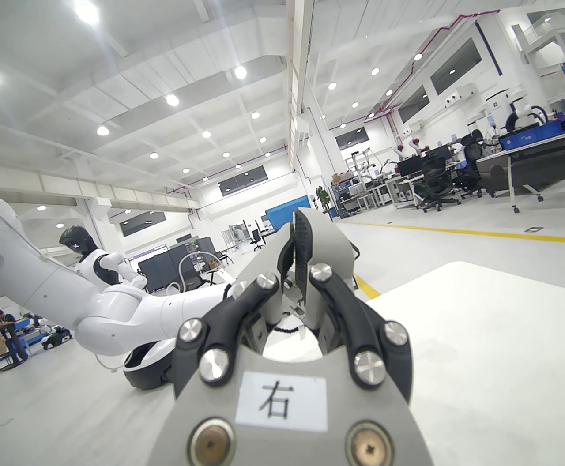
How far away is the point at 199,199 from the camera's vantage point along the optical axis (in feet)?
24.36

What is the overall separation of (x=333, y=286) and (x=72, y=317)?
0.59 m

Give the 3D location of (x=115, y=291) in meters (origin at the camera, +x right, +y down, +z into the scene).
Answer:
(-0.399, 0.165, 0.459)

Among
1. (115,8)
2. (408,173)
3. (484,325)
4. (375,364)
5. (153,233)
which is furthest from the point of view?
(153,233)

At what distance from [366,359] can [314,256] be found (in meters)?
0.05

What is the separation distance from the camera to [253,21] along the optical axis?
2866 millimetres

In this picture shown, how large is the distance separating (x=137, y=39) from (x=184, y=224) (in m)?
5.55

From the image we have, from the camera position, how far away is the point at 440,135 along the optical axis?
602.6 centimetres

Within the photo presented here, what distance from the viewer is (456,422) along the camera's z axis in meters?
0.23

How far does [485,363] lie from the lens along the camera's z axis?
0.899 feet

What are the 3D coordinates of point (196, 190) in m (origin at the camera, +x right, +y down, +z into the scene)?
(-3.205, -1.101, 7.373)

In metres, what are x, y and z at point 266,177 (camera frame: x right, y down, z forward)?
(-0.658, -1.535, 7.290)

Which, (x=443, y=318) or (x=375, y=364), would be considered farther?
(x=443, y=318)

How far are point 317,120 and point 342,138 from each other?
182.9cm

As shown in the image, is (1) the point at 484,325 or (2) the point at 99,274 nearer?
(1) the point at 484,325

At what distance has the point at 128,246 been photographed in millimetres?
6433

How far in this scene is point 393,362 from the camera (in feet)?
0.22

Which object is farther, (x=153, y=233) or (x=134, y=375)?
(x=153, y=233)

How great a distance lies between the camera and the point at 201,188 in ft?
24.25

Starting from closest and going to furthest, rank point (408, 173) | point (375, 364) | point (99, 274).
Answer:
point (375, 364), point (99, 274), point (408, 173)

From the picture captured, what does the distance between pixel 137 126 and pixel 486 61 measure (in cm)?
813.4

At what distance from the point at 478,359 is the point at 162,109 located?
5.45m

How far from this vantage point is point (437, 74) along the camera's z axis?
18.779ft
